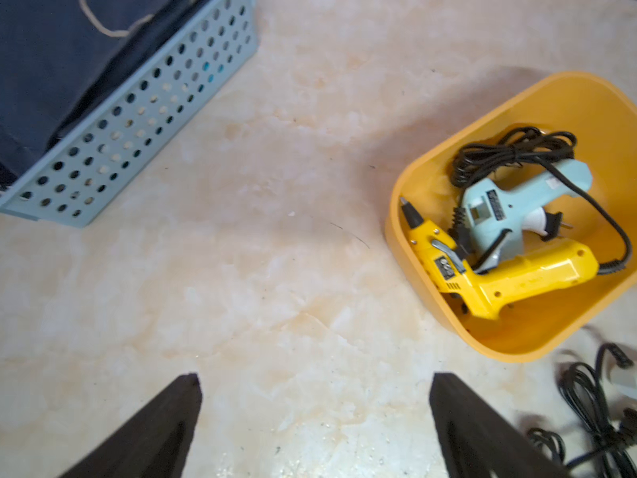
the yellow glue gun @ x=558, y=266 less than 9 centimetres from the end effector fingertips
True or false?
False
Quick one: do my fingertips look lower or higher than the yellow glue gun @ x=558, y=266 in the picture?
Lower
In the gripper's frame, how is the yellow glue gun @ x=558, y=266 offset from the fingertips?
18.8 centimetres to the right, 2.5 centimetres down, 11.3 centimetres forward
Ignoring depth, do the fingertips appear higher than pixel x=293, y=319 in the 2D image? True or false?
False
